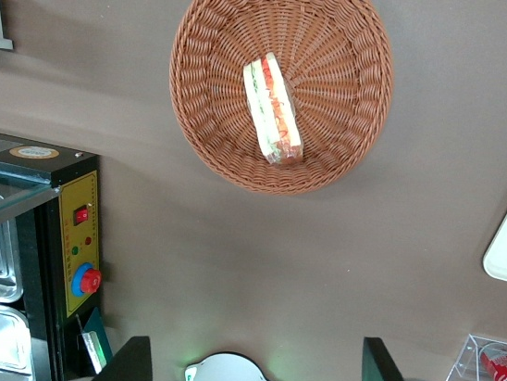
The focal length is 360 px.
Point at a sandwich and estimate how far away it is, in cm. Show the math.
Location: (273, 109)
Opposite edges: (251, 115), (291, 104)
Apparent size = √((291 − 251)² + (115 − 104)²) = 41 px
Actual size ≈ 5.2 cm
Distance = focal length × actual size ÷ apparent size = 360 × 5.2 ÷ 41 = 45.7 cm
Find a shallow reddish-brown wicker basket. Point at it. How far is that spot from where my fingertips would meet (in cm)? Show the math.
Where the fingertips would meet: pixel (259, 342), depth ≈ 16.3 cm
Shallow reddish-brown wicker basket: pixel (210, 139), depth ≈ 52.7 cm
Ahead = object depth − fingertip depth = 52.7 − 16.3 = 36.4 cm
Right of the fingertips ≈ -10.0 cm
Down from the fingertips ≈ -18.1 cm
Straight-line distance = √(ahead² + right² + down²) = √(36.4² + (-10.0)² + (-18.1)²) = 41.9 cm
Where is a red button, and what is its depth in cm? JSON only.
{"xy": [88, 241], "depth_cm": 60.4}
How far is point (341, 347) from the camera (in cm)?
70.9
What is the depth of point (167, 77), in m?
0.531
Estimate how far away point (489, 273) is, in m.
0.607
